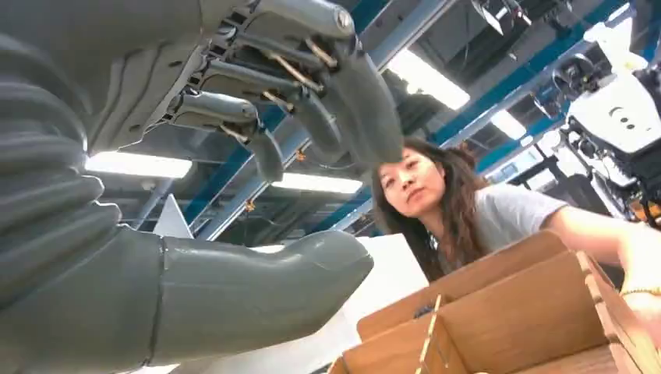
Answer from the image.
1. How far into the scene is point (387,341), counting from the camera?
About 26.6 centimetres.
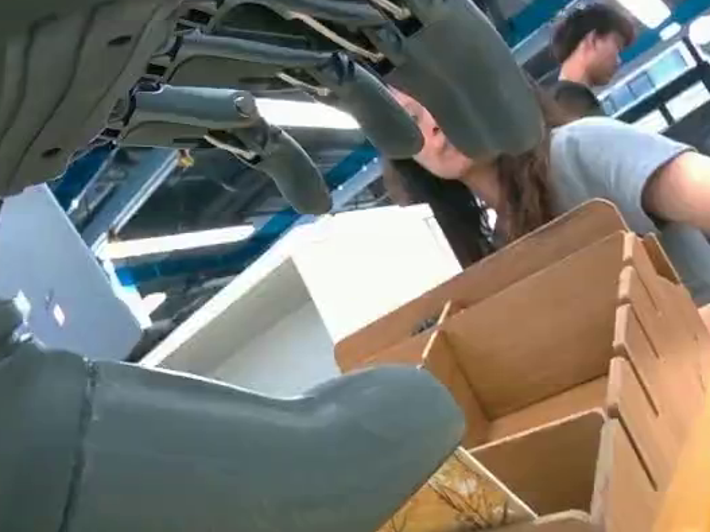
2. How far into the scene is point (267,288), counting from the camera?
About 51.5 centimetres.
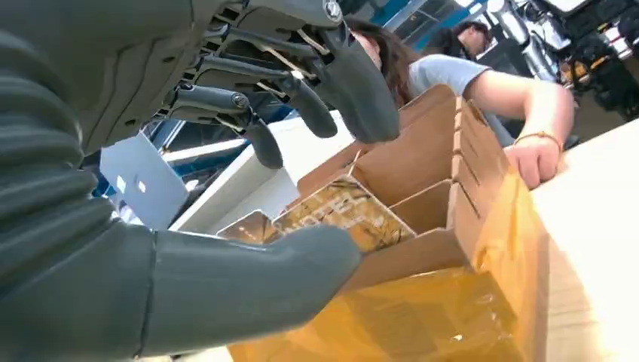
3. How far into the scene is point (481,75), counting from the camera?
About 54.1 centimetres.
